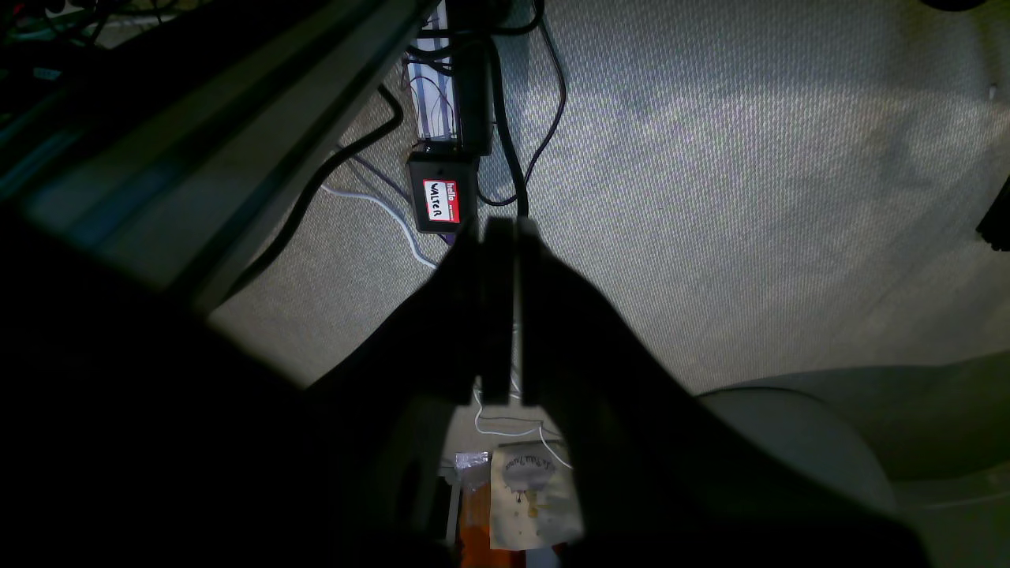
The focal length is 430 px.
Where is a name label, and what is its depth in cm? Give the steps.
Position in the image: (441, 202)
Endpoints: (441, 179), (442, 221)
Apparent span = √((442 − 441)² + (221 − 179)²) = 42 px
True span ≈ 6.8 cm
Depth = focal length × true span ÷ apparent span = 430 × 6.8 ÷ 42 = 69.6 cm
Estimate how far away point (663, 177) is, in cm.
69.3
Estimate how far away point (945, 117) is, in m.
0.608
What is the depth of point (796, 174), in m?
0.678
